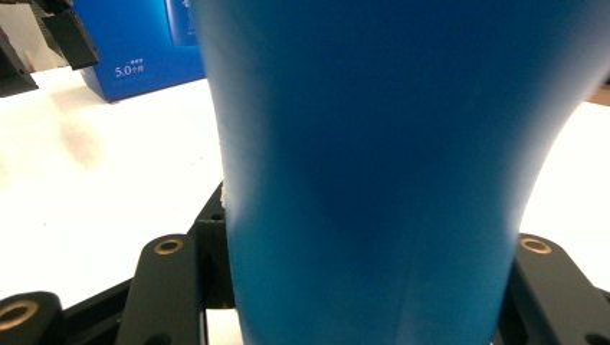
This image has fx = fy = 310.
Q1. Need the closer of the blue bottle at (373,130) and the box at (144,43) to the camera.
A1. the blue bottle

Q2. How far is the spot at pixel (107,260) from where the picture was taken? No need to be exact.
A2. 17 cm

Q3. Measure the box at (144,43) to the blue bottle at (373,130), straight line. No need to be exact.
A3. 40 cm

